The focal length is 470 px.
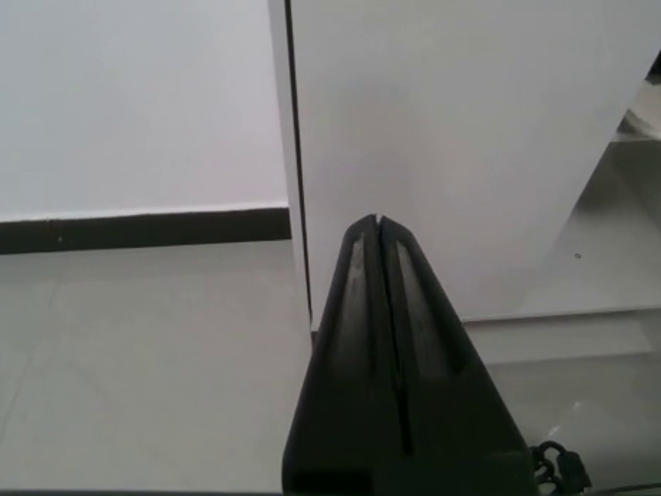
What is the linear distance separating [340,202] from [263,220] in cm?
35.2

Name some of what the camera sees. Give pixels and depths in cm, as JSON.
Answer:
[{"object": "floor", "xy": [98, 363], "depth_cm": 61.7}]

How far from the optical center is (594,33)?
275 mm

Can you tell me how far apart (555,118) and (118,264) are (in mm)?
622

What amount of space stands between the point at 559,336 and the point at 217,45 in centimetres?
57.0

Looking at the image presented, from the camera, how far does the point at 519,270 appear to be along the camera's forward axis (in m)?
0.449

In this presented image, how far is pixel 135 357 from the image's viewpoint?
0.622 m

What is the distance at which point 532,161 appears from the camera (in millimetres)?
346

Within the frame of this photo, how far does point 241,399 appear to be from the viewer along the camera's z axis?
59.1 cm

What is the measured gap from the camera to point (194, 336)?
0.640m

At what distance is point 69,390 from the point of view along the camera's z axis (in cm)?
59.5

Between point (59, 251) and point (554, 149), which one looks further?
point (59, 251)

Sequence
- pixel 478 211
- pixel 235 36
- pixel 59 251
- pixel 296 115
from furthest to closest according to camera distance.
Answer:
1. pixel 59 251
2. pixel 235 36
3. pixel 478 211
4. pixel 296 115

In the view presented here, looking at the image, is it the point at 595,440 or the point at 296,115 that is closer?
the point at 296,115

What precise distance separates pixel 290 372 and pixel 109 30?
1.466ft

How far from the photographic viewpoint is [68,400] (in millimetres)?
588

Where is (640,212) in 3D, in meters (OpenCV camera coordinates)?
(0.396, -0.045, 0.590)

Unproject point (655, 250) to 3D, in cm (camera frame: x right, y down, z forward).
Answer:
(39.3, 0.3, 55.6)
